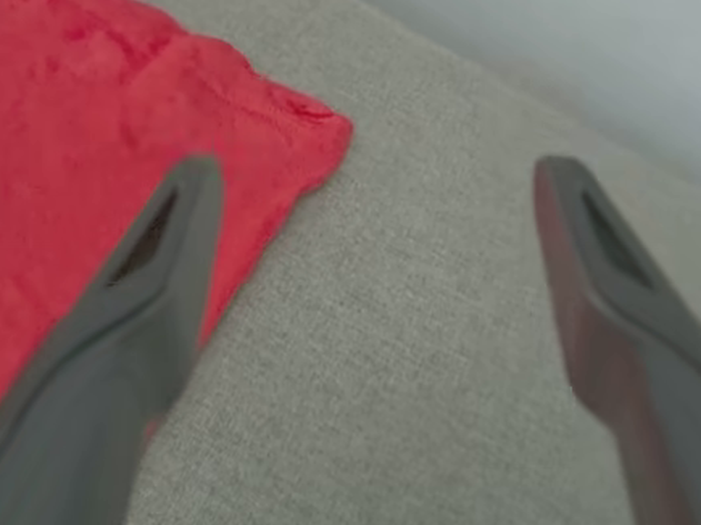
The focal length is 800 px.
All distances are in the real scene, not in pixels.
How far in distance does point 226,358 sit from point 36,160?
0.10 metres

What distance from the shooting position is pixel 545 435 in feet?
1.02

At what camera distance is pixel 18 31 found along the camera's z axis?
1.040ft

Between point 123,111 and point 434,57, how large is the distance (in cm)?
15.1

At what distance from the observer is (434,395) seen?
0.30 meters

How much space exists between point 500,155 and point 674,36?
7.28 inches

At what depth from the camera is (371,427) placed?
0.29 meters

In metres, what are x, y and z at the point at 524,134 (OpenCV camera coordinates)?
(0.083, -0.061, 0.368)

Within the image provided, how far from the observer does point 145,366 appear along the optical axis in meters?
0.08

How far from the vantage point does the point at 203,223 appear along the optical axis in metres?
0.10

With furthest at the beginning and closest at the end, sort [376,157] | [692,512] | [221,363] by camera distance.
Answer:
[376,157], [221,363], [692,512]

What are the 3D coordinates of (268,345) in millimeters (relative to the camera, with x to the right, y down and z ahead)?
(-30, 29, 295)

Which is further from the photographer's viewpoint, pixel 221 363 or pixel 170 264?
pixel 221 363

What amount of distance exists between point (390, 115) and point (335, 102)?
0.03m

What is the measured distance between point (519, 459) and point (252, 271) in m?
0.12

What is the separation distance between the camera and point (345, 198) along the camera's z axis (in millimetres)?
326

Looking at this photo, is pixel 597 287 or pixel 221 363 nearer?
pixel 597 287

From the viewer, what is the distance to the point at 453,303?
320 mm

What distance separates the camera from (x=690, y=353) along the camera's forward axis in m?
0.08

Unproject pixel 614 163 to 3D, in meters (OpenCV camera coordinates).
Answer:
(0.129, -0.049, 0.380)

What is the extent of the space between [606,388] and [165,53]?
28.5 cm

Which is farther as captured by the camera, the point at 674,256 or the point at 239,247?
the point at 674,256

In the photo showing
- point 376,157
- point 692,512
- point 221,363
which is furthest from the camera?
point 376,157
